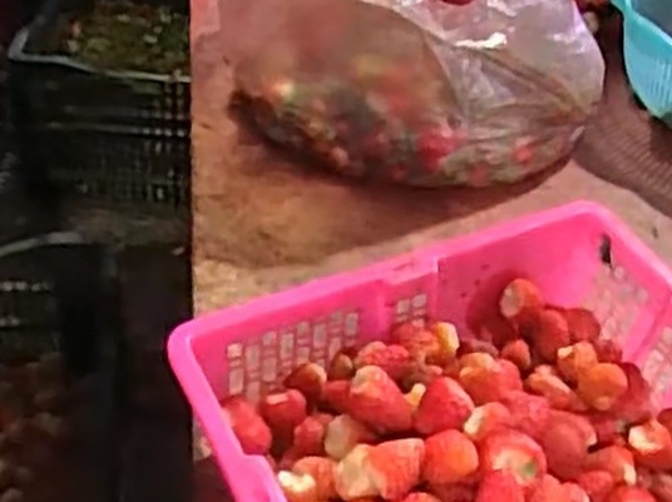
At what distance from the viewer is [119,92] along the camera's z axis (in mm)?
1141

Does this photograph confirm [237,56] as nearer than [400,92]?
No

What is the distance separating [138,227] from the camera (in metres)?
1.27

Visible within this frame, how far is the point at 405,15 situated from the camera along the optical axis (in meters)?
0.64

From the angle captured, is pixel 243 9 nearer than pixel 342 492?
No

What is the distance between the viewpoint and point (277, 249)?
66.6 centimetres

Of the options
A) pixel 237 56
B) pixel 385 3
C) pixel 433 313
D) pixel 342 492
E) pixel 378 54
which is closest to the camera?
pixel 342 492

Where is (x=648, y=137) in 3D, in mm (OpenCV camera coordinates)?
(275, -101, 839)

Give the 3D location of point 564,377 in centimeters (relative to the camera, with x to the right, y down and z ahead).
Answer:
(13.3, 7.3, 56.4)

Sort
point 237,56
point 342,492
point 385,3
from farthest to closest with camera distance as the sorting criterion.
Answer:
1. point 237,56
2. point 385,3
3. point 342,492

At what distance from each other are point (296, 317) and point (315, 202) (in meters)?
0.21

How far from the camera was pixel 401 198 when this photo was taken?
2.361ft

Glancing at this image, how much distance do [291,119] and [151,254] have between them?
0.53 metres

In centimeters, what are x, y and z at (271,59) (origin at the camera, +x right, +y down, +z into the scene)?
(-5.2, -15.5, 76.6)

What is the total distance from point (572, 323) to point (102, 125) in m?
0.76

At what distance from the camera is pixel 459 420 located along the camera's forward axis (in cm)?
46.1

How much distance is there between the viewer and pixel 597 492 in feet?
1.63

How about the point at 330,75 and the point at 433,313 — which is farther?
the point at 330,75

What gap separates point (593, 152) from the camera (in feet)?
2.61

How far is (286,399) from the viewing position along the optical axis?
515 millimetres

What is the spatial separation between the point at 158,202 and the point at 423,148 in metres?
0.62

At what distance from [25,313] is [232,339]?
49.9 cm

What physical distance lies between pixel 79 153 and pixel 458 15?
70.6cm
